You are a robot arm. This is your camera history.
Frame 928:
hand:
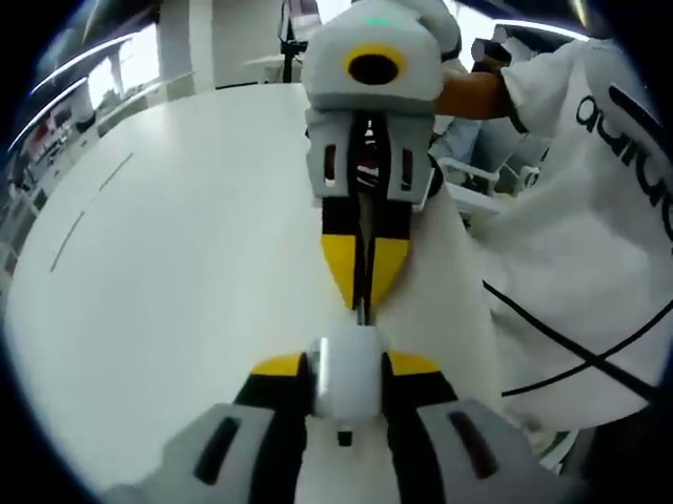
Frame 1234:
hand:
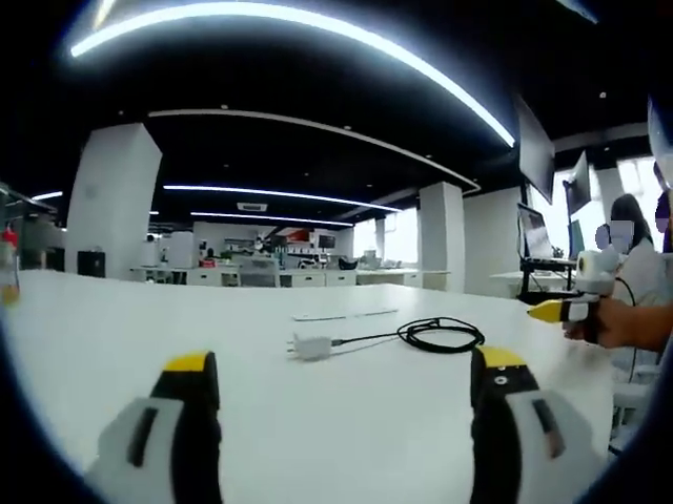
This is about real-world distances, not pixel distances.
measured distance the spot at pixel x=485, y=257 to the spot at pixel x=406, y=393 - 5751 mm
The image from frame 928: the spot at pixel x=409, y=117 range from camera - 118 mm
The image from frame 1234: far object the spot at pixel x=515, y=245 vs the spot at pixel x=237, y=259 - The spot at pixel x=515, y=245
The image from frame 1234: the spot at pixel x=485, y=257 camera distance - 4726 mm
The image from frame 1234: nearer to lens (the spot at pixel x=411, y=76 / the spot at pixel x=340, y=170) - The spot at pixel x=411, y=76
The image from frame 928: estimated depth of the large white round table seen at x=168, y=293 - 135 mm
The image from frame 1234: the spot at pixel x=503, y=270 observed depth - 4216 mm
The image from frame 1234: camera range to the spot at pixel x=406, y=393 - 199 mm
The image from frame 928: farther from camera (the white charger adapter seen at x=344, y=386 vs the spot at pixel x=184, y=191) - The spot at pixel x=184, y=191
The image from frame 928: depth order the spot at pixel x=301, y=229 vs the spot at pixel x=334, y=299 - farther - The spot at pixel x=301, y=229
